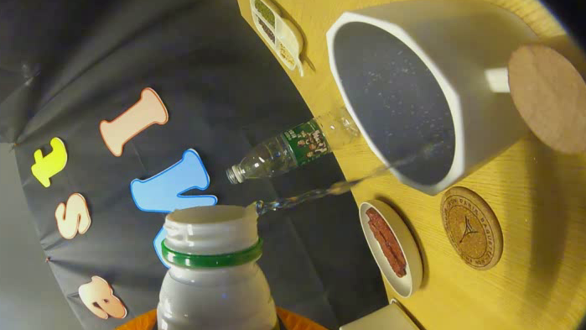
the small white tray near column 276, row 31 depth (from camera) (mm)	434
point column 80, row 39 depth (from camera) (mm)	593
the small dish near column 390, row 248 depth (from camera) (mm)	432
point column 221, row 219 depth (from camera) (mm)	91
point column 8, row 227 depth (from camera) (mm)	754
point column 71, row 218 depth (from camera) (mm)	819
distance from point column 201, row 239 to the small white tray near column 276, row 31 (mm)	460
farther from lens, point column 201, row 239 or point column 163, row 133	point column 163, row 133
